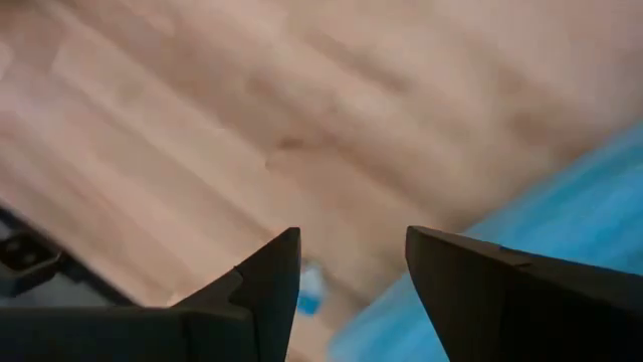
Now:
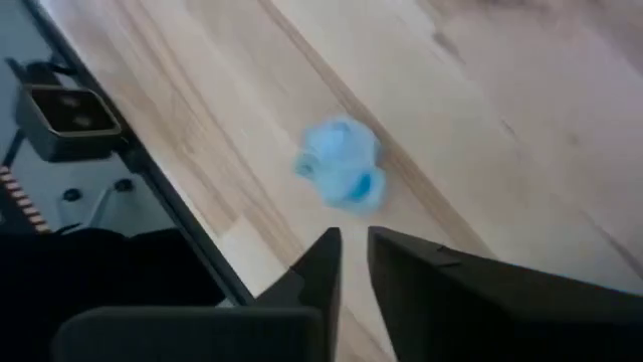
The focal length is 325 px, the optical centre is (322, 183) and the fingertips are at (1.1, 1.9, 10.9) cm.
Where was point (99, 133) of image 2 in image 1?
[44, 264]
